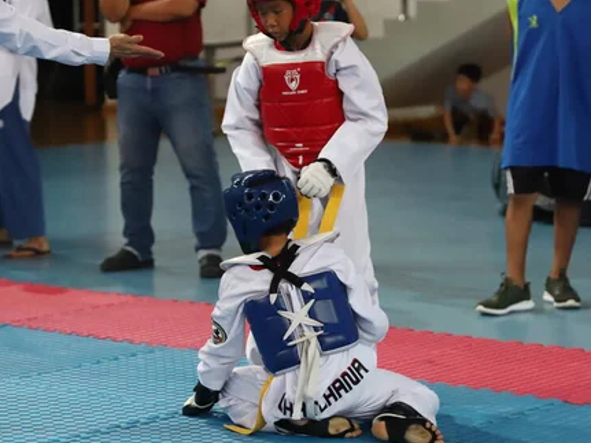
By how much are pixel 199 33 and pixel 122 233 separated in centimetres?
181

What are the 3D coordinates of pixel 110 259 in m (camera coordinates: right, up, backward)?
(-0.97, -0.20, -12.26)

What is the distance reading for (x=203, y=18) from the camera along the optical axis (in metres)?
26.4

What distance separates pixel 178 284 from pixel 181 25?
4.35ft

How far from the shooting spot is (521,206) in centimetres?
1033

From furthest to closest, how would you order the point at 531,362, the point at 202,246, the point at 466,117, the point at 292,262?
the point at 466,117, the point at 202,246, the point at 531,362, the point at 292,262

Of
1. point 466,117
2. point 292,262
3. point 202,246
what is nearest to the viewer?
point 292,262

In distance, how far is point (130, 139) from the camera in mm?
12124

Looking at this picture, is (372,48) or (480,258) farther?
(372,48)

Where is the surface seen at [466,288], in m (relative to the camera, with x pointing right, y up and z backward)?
(0.84, -0.33, -11.42)

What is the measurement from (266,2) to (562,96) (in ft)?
9.38

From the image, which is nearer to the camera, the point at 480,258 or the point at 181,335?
the point at 181,335

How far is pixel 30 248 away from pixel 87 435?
612 cm

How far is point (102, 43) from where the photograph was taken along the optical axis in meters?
7.19

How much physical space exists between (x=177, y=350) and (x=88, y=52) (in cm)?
215

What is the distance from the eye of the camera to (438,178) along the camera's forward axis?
18.3m

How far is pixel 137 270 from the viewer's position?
1228 cm

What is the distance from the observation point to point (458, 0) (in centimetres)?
2268

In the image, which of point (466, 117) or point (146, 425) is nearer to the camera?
point (146, 425)

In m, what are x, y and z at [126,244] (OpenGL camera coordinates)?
(-0.89, -0.12, -12.37)

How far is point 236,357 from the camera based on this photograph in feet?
23.4

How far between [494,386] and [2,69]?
520cm

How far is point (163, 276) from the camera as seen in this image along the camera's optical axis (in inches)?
473
